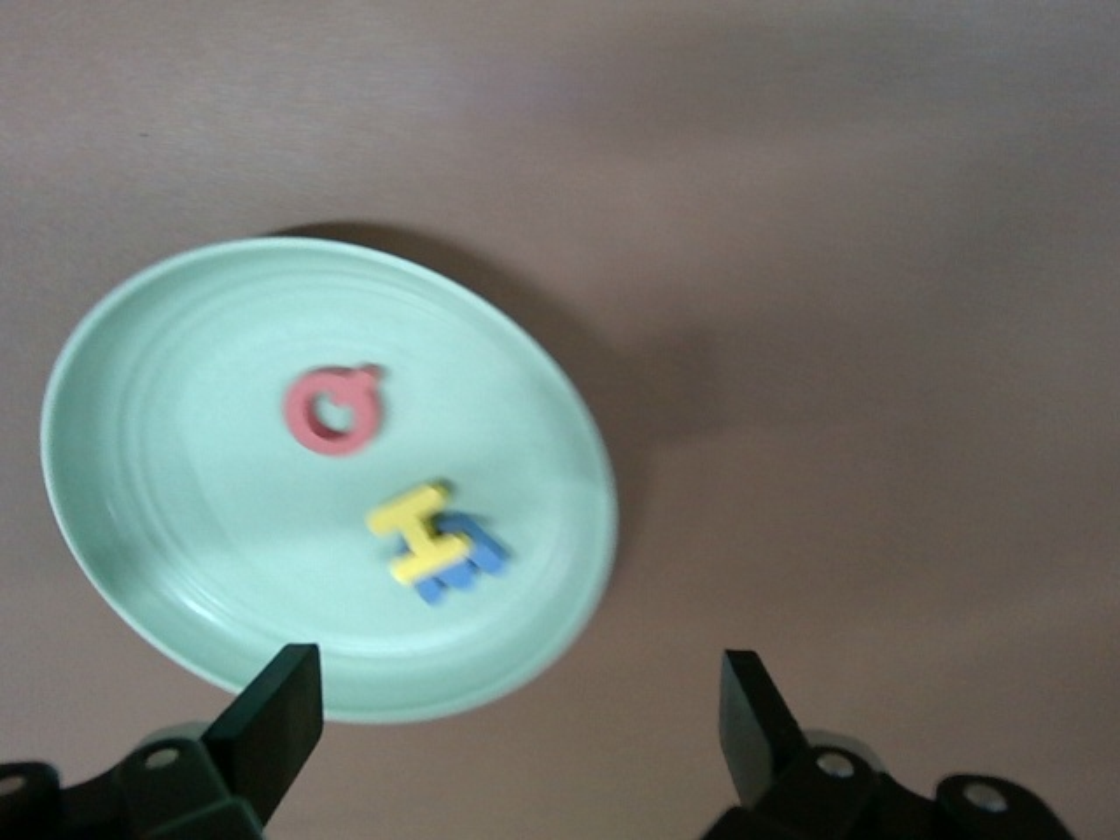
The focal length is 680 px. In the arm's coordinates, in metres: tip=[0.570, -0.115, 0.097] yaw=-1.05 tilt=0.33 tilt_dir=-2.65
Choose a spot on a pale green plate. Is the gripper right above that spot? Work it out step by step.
Pale green plate: at (177, 524)
Going straight down, the gripper lands at: (540, 485)
Offset right in the picture ~ -0.143 m
Offset up in the picture ~ -0.017 m
Picture right, in the arm's axes = (cos(yaw), sin(yaw)) = (cos(-1.05), sin(-1.05)) = (0.498, -0.867)
Picture up, in the arm's axes = (-sin(yaw), cos(yaw)) = (0.867, 0.498)
Move = offset right * picture right + offset up * picture up = -0.143 * (0.498, -0.867) + (-0.017) * (0.867, 0.498) = (-0.086, 0.116) m
Goal = tip + move = (0.570, -0.115) + (-0.086, 0.116) = (0.484, 0.001) m
Distance to move = sqrt((-0.086)**2 + 0.116**2) = 0.144 m
Lined up (within 0.02 m)? 0.144 >= 0.02, so no
